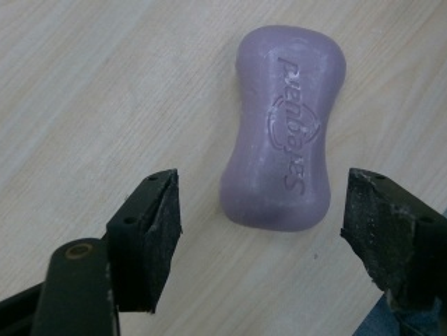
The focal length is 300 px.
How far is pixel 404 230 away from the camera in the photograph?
0.228 feet

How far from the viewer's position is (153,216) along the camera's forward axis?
7.9 cm

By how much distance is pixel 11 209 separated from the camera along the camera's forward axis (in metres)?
0.155

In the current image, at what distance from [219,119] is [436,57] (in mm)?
124

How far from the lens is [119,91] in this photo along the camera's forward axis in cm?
15.7

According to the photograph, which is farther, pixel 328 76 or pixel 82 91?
pixel 82 91

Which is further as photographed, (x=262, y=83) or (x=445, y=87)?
(x=445, y=87)

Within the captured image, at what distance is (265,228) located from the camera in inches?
5.34

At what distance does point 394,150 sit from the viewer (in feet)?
0.523

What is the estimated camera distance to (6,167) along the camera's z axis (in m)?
0.155

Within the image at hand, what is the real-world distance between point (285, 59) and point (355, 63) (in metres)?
0.056

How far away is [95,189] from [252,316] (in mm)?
104

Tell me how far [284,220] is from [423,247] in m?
0.067

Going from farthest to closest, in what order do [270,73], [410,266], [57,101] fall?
[57,101] → [270,73] → [410,266]

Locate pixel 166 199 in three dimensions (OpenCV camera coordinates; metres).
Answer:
(-0.016, 0.009, 0.090)

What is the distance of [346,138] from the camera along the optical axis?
15.9 cm

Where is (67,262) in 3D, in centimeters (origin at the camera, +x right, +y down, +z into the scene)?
(-3.3, 2.0, 6.5)
